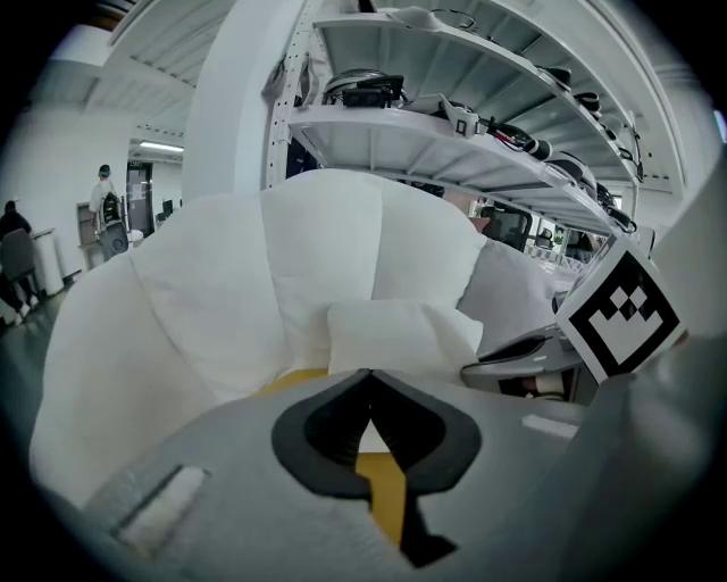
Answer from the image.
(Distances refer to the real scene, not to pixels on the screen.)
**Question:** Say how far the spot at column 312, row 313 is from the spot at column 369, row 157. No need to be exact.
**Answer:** It's about 0.77 m.

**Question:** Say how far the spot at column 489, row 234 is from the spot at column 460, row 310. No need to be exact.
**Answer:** It's about 1.46 m.

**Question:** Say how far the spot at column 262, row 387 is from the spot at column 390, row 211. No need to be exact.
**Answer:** It's about 0.37 m.

